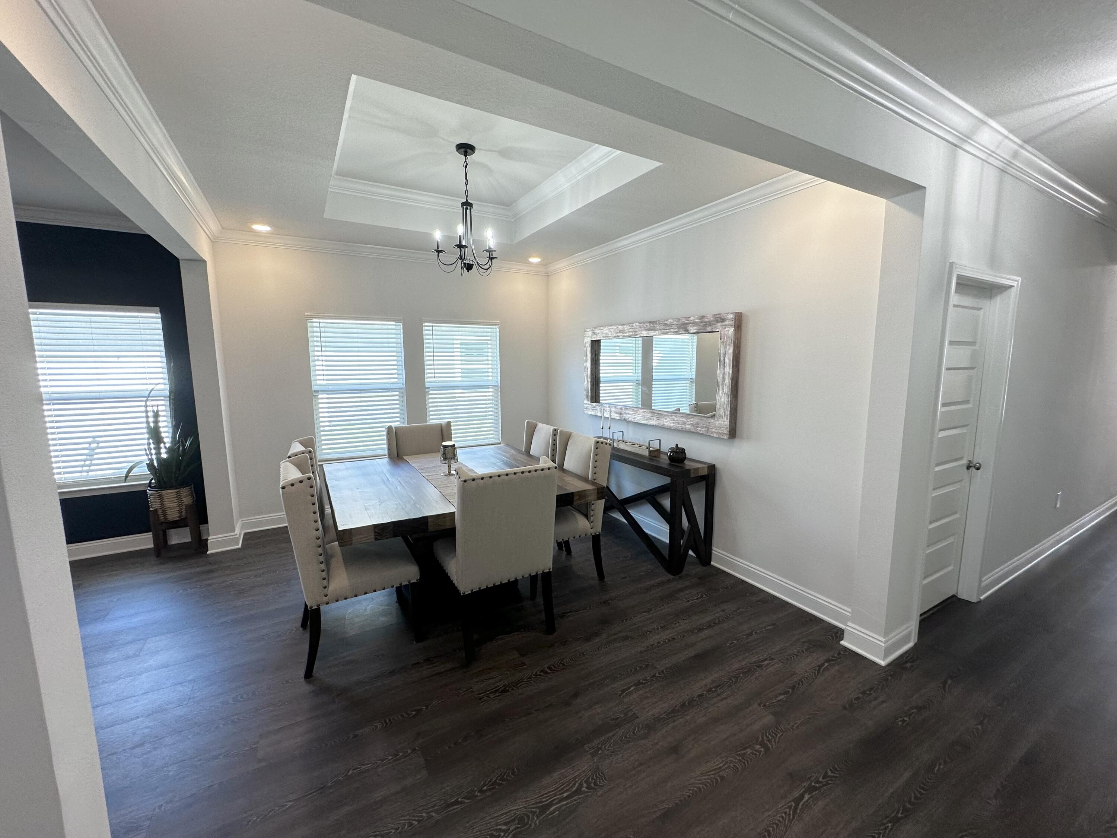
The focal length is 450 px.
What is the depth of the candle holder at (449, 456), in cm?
338.3
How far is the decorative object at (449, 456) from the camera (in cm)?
338.3
